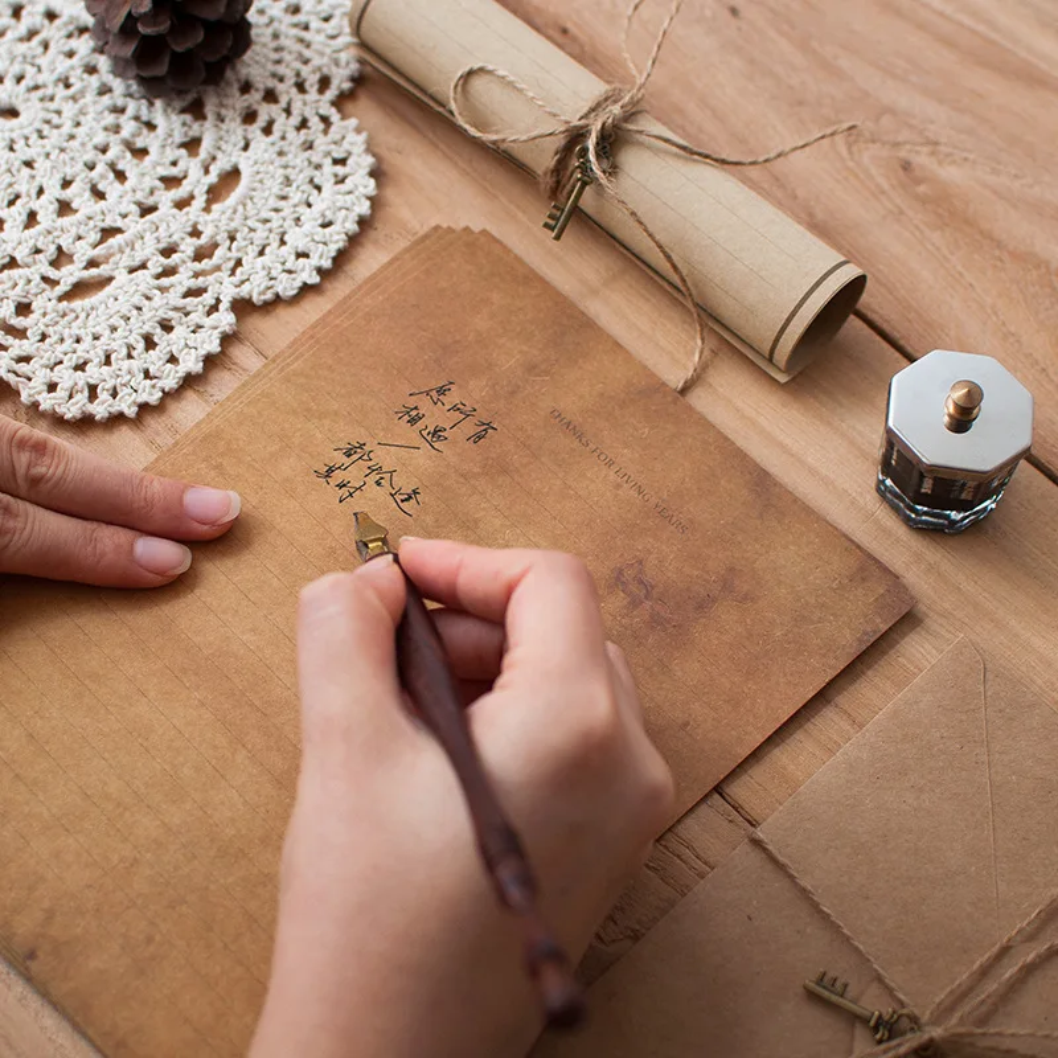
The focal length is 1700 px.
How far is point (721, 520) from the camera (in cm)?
54.9
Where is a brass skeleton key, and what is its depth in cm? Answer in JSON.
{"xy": [862, 1012], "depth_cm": 48.3}
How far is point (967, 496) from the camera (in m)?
0.530
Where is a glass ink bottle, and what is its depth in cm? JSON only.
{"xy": [952, 439], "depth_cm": 51.5}
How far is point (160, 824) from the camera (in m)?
0.504
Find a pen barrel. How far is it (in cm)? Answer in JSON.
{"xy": [484, 807], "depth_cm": 40.1}
